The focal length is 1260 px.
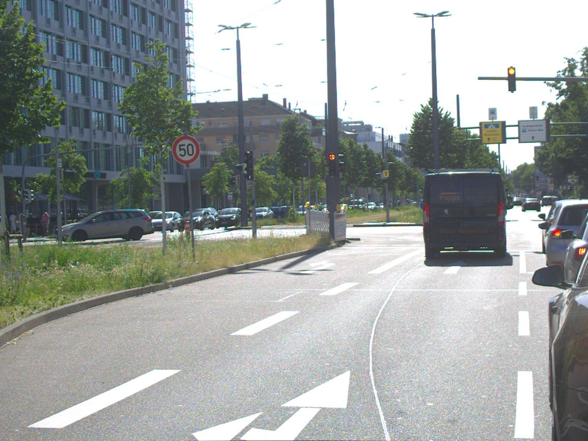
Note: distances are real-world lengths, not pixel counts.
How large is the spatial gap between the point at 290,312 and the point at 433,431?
863 centimetres

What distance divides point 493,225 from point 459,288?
10440 mm

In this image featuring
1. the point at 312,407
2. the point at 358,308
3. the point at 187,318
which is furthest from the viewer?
the point at 358,308

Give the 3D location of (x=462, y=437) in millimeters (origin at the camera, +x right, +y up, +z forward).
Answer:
(1088, -1394, 8142)

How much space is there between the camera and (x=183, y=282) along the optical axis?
22086 millimetres

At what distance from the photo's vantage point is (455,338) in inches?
543

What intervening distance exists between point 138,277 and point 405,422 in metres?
12.8

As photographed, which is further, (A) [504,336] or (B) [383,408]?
(A) [504,336]

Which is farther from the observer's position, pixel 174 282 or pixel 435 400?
pixel 174 282

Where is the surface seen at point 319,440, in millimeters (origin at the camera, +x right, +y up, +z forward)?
(163, -1398, 8078)

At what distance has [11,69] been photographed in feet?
74.0

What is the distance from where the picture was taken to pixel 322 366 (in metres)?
11.5

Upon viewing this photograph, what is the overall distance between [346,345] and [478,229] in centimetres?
1855

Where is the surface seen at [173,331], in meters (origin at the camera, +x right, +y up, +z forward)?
(-1.42, -1.29, 14.82)

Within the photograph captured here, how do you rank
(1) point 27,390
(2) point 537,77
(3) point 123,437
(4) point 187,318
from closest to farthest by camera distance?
(3) point 123,437, (1) point 27,390, (4) point 187,318, (2) point 537,77

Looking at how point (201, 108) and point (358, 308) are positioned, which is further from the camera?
point (201, 108)

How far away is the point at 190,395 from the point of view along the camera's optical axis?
9851 mm

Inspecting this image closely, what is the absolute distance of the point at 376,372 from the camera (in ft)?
36.8

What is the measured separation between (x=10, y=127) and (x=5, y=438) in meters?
15.1

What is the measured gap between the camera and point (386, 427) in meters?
8.52

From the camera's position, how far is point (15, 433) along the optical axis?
841 cm

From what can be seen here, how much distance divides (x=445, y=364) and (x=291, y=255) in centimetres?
1987

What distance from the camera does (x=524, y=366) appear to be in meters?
11.4
